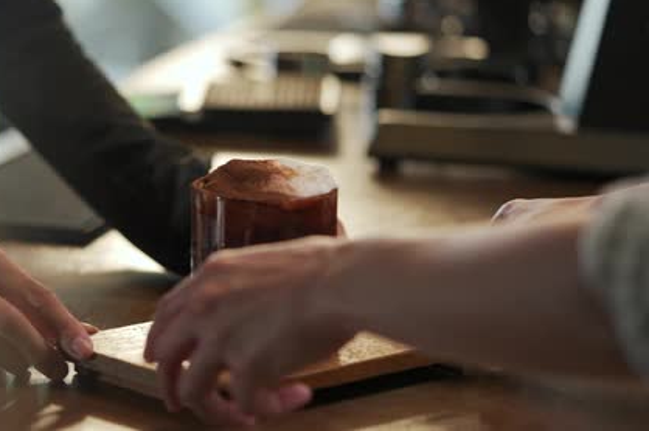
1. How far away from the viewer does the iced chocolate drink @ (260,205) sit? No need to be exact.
1040mm
